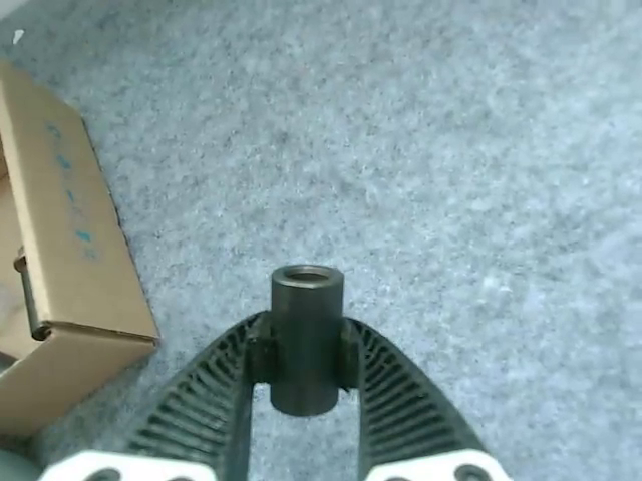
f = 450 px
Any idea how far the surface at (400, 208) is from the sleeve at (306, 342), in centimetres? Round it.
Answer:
approximately 8 centimetres
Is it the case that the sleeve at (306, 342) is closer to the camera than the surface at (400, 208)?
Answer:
yes
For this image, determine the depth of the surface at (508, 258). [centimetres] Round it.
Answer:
approximately 15 centimetres
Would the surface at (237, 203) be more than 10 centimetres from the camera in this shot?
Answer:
yes
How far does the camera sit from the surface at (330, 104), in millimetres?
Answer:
approximately 198 millimetres
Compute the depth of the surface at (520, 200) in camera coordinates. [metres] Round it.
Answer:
approximately 0.16 metres
